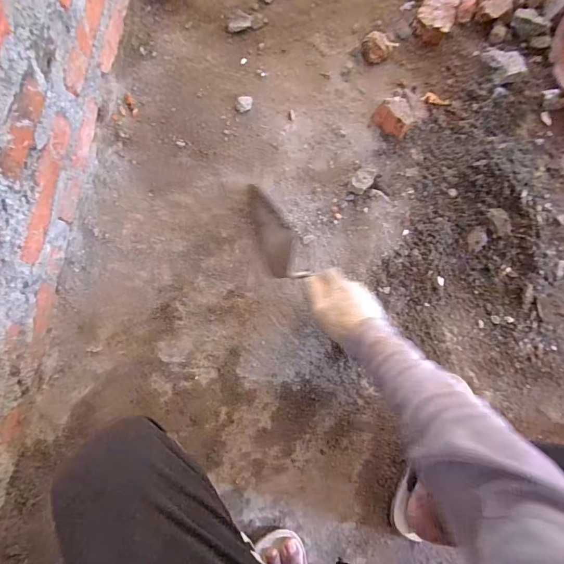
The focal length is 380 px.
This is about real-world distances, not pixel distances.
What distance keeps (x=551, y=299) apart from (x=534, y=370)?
0.129 m

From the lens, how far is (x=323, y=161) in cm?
66.2

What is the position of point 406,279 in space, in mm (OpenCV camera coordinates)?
(209, -4, 643)

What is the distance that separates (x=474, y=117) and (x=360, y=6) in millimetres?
293

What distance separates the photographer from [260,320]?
0.614 meters

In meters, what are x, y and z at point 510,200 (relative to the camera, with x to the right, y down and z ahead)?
(0.380, -0.135, 0.633)

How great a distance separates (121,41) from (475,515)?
2.547ft

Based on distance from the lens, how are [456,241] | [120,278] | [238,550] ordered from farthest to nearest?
[456,241] > [120,278] > [238,550]

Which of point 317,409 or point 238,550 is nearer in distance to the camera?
point 238,550

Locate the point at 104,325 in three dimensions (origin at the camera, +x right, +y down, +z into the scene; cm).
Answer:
(-27.0, 6.6, 58.1)

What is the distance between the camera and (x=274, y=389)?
0.600 meters

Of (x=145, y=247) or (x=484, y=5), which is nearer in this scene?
(x=145, y=247)

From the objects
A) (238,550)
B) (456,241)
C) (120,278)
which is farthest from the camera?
(456,241)

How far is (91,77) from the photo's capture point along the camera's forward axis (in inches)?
21.15

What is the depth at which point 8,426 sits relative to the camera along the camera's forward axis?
1.585 feet

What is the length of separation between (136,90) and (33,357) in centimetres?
44.6

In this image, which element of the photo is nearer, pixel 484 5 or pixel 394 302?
pixel 394 302

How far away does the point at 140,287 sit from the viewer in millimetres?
596

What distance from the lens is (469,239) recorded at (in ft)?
2.148

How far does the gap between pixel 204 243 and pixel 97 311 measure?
0.193 m

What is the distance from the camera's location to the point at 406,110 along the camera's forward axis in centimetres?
64.8

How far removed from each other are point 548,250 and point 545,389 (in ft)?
0.787

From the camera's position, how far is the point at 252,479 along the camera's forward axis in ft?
1.902
